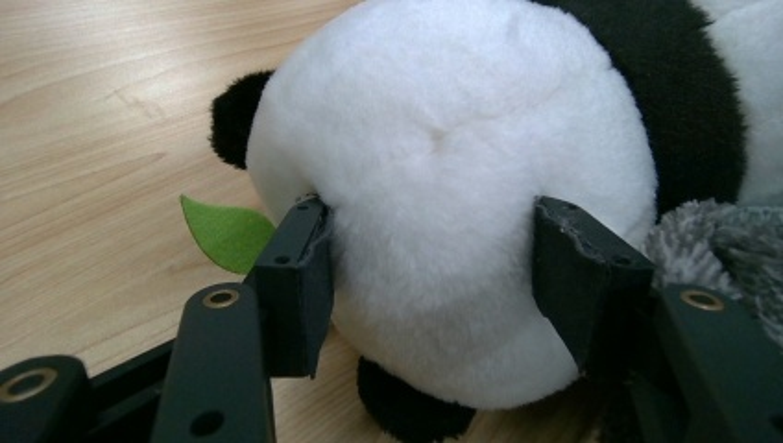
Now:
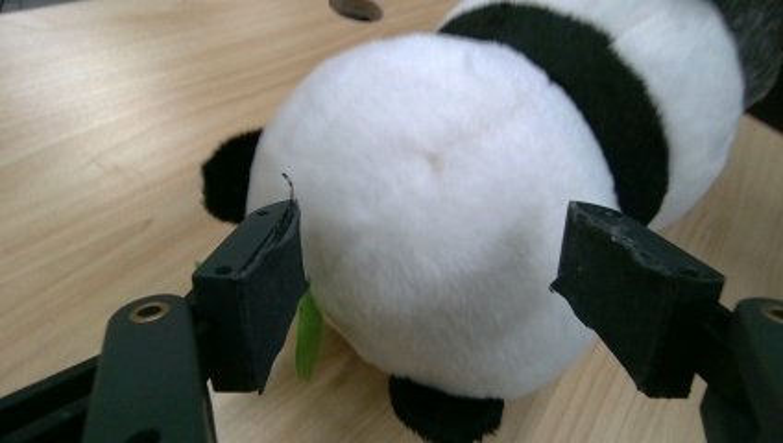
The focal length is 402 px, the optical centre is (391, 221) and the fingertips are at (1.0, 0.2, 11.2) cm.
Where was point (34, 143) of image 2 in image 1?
[62, 71]
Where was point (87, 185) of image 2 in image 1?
[108, 115]
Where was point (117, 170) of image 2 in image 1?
[137, 103]
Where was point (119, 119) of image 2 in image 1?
[146, 56]
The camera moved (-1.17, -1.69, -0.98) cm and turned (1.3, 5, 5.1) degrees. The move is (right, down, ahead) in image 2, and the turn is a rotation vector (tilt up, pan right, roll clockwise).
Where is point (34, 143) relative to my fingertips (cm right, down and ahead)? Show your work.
Match in image 1: (62, 71)
Lens distortion: small
Without the rotation = (62, 71) rotated by (-1.3, -5, -5.1) degrees = (-11, 103)
Disparity in x = -11 - 34 = -45 px
Pixels from centre = -11 - 391 = -402 px
Depth = (focal length × move right - pixels from centre × move ahead) / disparity = (402 × (-1.17) - (-402) × (-0.98)) / (-45) = (-470.34 - 393.96) / (-45) = -864.3 / (-45) = 19.2 cm
Right of the camera ≈ -17.3 cm
Down from the camera ≈ -3.8 cm
From the fingertips = (right, down, depth) - fingertips = (-17.3, -3.8, 19.2) - (1.0, 0.2, 11.2) = (-18.3, -4.0, 8.0) cm
Between the fingers? no
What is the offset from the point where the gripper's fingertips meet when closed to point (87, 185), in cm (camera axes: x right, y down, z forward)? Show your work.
Match in image 1: (108, 115)
Lens distortion: small
Without the rotation = (108, 115) rotated by (-1.3, -5, -5.1) degrees = (45, 146)
Disparity in x = 45 - 87 = -42 px
Pixels from centre = 45 - 391 = -346 px
Depth = (focal length × move right - pixels from centre × move ahead) / disparity = (402 × (-1.17) - (-346) × (-0.98)) / (-42) = (-470.34 - 339.08) / (-42) = -809.42 / (-42) = 19.3 cm
Right of the camera ≈ -14.8 cm
Down from the camera ≈ -1.8 cm
From the fingertips = (right, down, depth) - fingertips = (-14.8, -1.8, 19.3) - (1.0, 0.2, 11.2) = (-15.8, -2.0, 8.1) cm
Between the fingers? no
